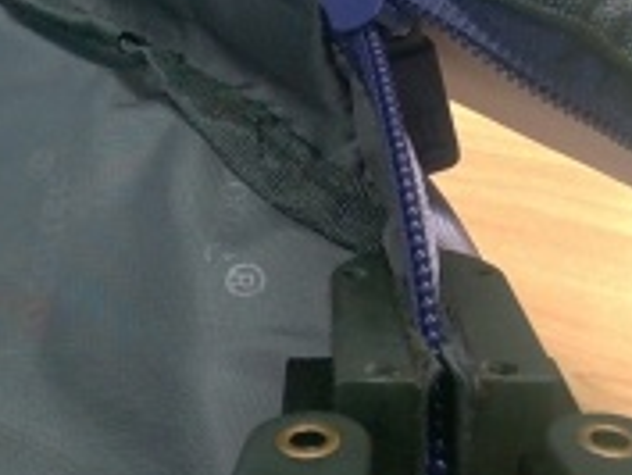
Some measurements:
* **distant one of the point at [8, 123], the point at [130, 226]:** the point at [8, 123]
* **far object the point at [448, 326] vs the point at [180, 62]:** the point at [180, 62]
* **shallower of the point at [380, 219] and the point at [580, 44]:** the point at [580, 44]
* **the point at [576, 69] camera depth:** 10 cm
